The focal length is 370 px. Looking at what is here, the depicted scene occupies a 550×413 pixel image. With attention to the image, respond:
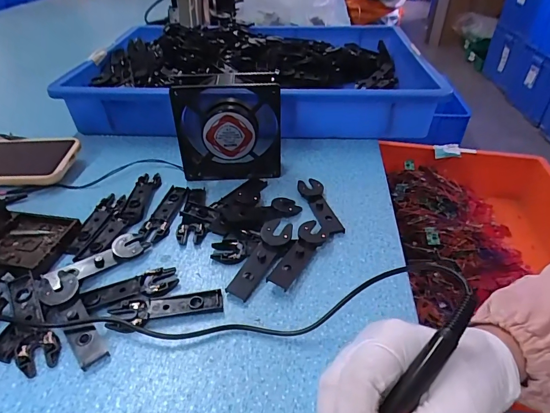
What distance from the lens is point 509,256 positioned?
0.76 meters

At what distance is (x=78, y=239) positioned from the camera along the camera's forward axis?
0.38 metres

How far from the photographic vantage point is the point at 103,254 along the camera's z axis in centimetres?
35.0

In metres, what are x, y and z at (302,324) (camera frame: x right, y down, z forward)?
(0.022, 0.096, 0.303)

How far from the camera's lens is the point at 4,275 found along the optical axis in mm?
331

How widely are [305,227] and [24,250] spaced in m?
0.27

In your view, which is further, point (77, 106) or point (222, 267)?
point (77, 106)

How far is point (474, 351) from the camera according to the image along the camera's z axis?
216 mm

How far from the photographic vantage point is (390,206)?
1.381 feet

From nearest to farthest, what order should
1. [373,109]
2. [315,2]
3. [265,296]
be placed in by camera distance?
[265,296]
[373,109]
[315,2]

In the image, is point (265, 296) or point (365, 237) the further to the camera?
point (365, 237)

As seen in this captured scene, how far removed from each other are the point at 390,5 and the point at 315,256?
172.8 centimetres

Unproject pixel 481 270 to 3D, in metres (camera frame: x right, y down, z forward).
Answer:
(0.393, 0.121, 0.706)

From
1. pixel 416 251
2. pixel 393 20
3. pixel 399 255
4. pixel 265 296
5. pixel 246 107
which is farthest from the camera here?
pixel 393 20

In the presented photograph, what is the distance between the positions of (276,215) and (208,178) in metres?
0.12

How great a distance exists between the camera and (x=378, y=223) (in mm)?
396

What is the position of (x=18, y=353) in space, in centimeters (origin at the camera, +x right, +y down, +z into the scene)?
(-19.2, 11.0, 27.7)

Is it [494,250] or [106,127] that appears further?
[494,250]

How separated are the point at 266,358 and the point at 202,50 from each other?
52.6 centimetres

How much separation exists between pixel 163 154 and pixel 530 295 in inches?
17.08

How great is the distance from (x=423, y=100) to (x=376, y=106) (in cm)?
6.0

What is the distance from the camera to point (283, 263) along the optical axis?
0.34 meters

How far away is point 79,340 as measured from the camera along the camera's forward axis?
0.949ft
